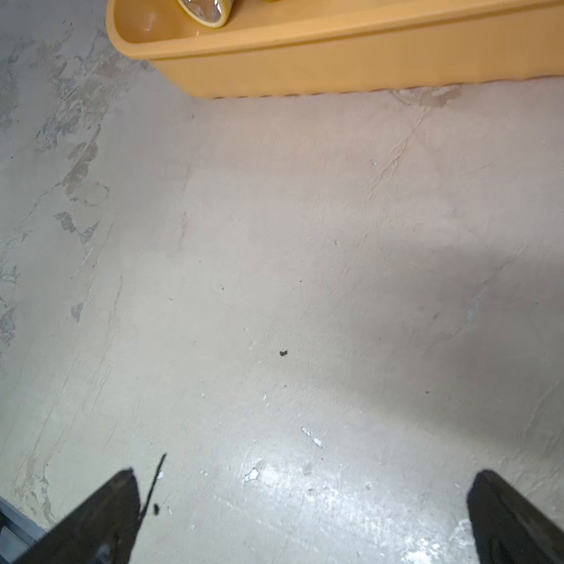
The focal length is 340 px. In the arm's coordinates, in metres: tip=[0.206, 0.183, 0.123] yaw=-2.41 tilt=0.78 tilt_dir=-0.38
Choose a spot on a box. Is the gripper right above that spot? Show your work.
Box: pixel (351, 58)
Spot straight below the gripper: (386, 439)
Gap right in the picture ≈ -0.004 m
Gap up in the picture ≈ 0.202 m
Picture right, in the arm's axes = (cos(yaw), sin(yaw)) = (cos(-2.41), sin(-2.41)) = (-0.744, -0.668)
Picture up, in the arm's axes = (-sin(yaw), cos(yaw)) = (0.668, -0.744)
Move = gap right · picture right + gap up · picture up = -0.004 · (-0.744, -0.668) + 0.202 · (0.668, -0.744) = (0.138, -0.148) m
Goal = tip + move = (0.206, 0.183) + (0.138, -0.148) = (0.344, 0.035) m
Distance to move = √(0.138² + (-0.148)²) = 0.202 m
Lined up (within 0.02 m)? 0.202 ≥ 0.02, so no
